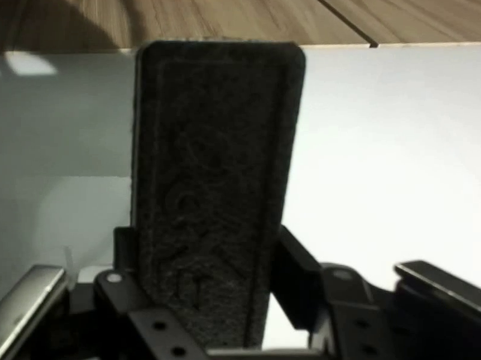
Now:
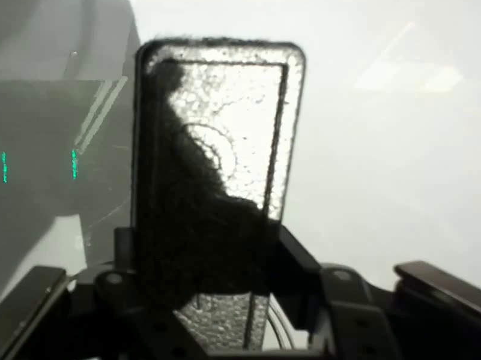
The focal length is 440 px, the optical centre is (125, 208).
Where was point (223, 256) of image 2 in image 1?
moved
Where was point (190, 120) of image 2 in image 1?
moved
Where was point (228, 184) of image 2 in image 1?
moved
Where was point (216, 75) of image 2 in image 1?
moved
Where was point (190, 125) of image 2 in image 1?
moved
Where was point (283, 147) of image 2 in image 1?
moved
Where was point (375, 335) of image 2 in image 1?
on the gripper
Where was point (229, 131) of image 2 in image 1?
moved
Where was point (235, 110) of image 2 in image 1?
moved
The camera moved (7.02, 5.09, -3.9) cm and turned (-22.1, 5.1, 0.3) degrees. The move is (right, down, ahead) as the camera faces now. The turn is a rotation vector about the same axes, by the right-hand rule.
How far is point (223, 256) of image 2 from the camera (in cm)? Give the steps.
Match in image 1: it moved, so can't triangulate
Depth by eye ≈ 16.3 cm
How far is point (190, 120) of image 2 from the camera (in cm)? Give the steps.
Match in image 1: it moved, so can't triangulate
Depth by eye ≈ 15.3 cm
